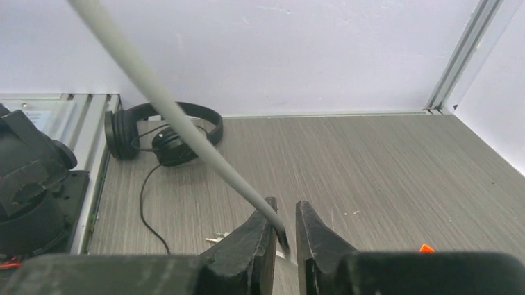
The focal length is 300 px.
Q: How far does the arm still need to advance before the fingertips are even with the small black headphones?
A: 19.2 cm
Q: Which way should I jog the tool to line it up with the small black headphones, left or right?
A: left
